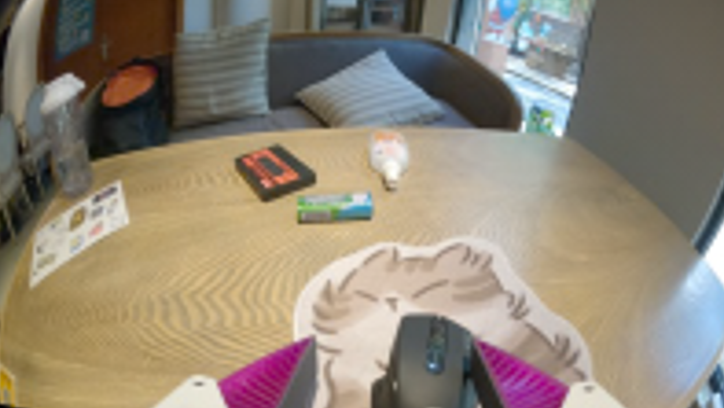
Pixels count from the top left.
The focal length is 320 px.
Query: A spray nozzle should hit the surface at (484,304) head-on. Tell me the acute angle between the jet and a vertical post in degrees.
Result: 1°.
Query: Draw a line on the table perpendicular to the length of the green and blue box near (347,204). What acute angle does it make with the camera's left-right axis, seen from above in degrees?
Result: 81°.
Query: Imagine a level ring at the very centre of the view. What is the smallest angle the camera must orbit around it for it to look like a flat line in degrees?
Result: 34°.
